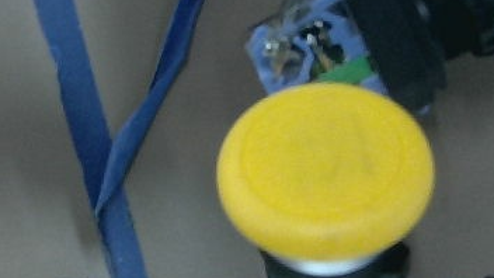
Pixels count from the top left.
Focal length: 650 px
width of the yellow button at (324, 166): 3.8 cm
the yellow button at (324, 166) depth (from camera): 11.3 cm
